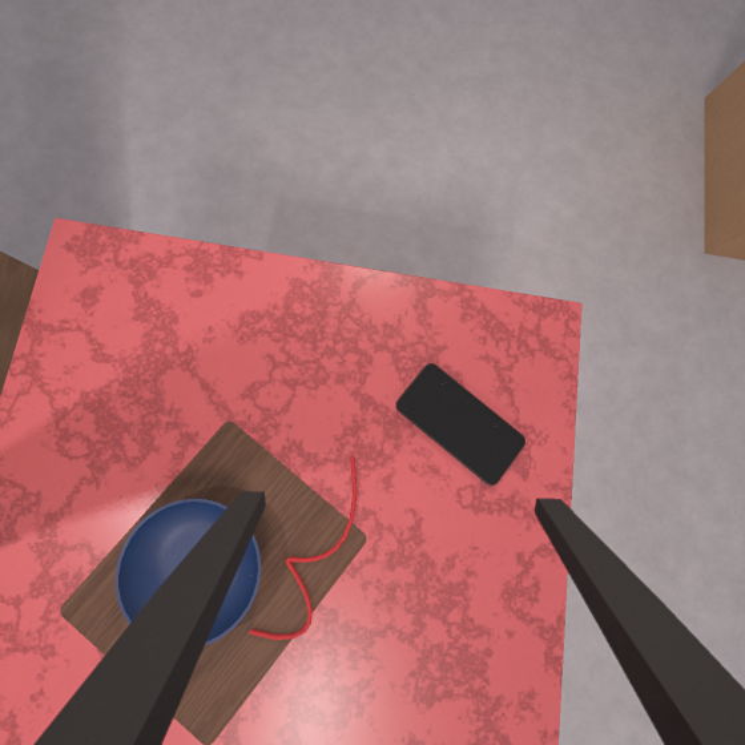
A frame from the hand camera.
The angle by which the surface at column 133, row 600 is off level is 54 deg.
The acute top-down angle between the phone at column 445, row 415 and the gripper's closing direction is 38 deg.
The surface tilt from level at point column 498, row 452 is 0 deg.
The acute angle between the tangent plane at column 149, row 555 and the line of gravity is 55 deg.
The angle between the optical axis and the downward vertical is 9 deg.
